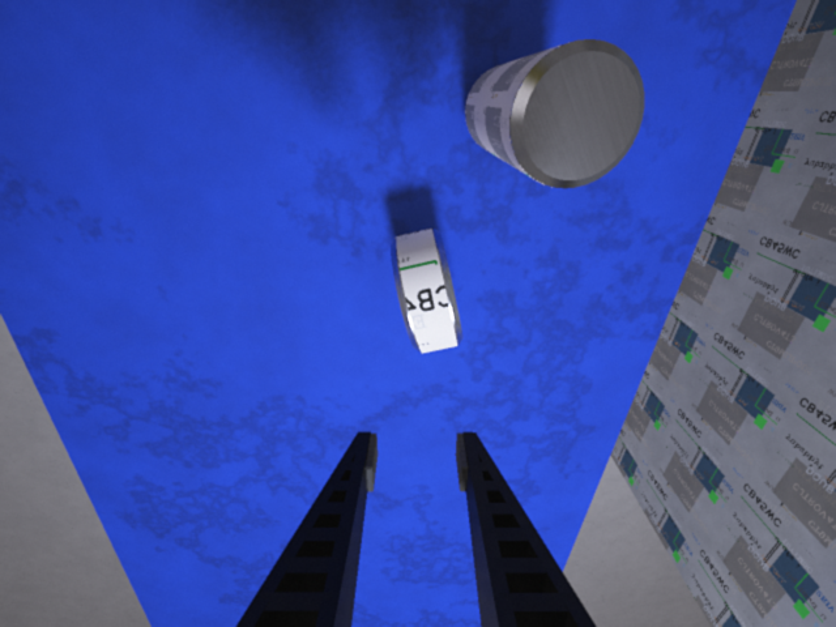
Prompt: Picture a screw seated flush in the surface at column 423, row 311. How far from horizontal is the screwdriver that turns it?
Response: About 81 degrees.

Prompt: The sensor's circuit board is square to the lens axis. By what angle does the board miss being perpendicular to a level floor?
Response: About 62 degrees.

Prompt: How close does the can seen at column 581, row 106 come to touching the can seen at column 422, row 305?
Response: About 5.9 cm.

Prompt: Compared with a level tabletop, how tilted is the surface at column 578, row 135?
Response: About 0 degrees.

